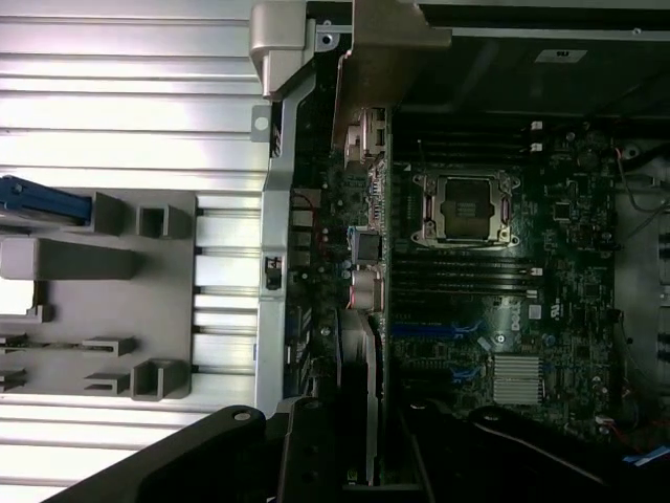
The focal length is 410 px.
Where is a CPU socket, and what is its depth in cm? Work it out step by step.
Position in the image: (466, 201)
Opposite edges: (423, 207), (510, 209)
Apparent size = √((510 - 423)² + (209 - 207)²) = 87 px
Actual size ≈ 8.2 cm
Distance = focal length × actual size / apparent size = 410 × 8.2 / 87 = 38.6 cm
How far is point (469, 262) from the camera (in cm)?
38.9
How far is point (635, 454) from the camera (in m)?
0.368
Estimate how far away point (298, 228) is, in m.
0.378
